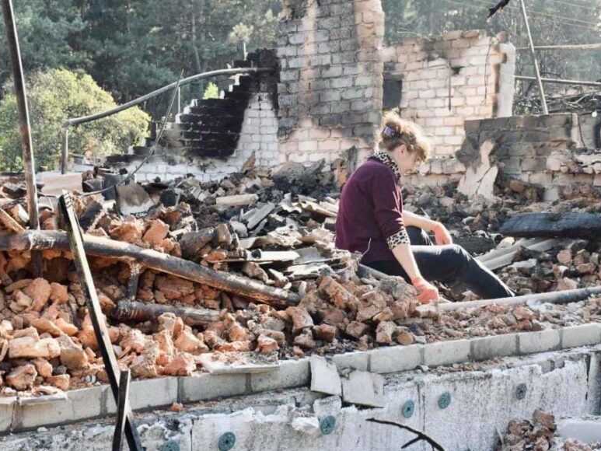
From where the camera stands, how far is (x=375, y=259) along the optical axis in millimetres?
4626

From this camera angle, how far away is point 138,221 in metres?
3.94

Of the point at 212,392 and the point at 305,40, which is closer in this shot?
the point at 212,392

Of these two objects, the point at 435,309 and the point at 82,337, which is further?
the point at 435,309

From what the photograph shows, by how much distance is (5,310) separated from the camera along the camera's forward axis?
11.1 feet

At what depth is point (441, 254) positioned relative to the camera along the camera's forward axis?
15.8 ft

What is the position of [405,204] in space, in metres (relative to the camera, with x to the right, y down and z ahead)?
(1.39, -0.28, 10.24)

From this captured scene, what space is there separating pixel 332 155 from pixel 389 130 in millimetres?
7690

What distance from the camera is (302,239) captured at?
480 centimetres

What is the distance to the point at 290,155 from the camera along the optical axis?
41.6ft

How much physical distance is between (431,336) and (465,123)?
22.0 ft

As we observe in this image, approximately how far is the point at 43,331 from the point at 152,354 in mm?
475

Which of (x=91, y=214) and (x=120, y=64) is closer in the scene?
(x=91, y=214)

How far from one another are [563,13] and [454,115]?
83.7 ft

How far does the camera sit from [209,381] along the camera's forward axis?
330 centimetres

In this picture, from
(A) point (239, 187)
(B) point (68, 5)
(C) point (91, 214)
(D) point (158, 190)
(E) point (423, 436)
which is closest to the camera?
(E) point (423, 436)

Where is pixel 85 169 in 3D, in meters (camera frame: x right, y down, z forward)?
(-3.47, -0.91, 12.60)

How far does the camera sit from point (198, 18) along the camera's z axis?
29.4m

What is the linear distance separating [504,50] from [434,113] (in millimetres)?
1497

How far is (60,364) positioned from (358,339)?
1.42 meters

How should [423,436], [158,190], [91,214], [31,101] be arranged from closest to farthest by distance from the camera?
[423,436]
[91,214]
[158,190]
[31,101]

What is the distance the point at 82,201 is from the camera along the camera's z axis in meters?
4.21

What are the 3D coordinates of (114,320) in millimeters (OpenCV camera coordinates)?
(-866, 444, 3638)
